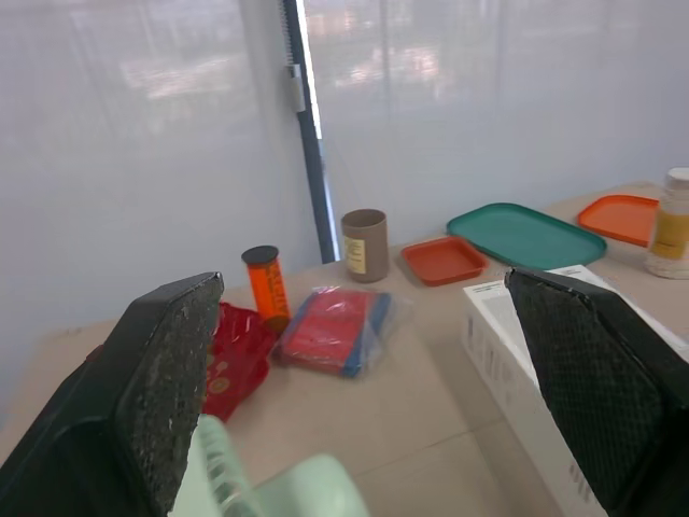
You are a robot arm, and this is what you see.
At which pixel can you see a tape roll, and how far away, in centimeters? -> No tape roll in this image
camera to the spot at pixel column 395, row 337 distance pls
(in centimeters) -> About 60.3 cm
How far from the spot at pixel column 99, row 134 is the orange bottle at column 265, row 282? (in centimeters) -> About 48.2 cm
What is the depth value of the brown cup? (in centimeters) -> About 72.9 cm
